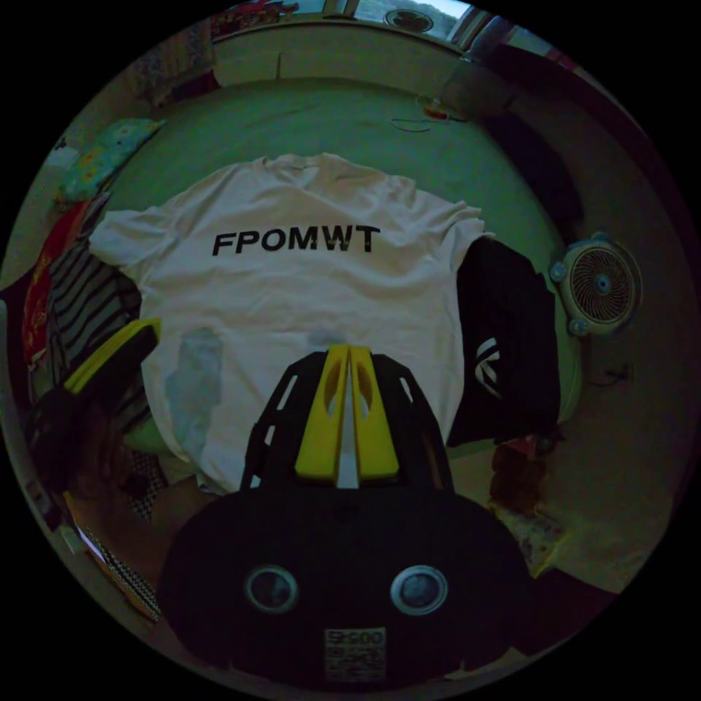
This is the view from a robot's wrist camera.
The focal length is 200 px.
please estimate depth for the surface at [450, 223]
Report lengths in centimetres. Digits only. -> 39.7
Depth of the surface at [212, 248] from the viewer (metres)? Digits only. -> 0.337
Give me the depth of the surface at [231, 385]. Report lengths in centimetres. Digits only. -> 33.8
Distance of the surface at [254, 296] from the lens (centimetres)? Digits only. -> 35.1
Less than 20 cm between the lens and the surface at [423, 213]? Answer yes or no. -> no
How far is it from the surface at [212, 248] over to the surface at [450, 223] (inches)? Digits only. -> 21.4
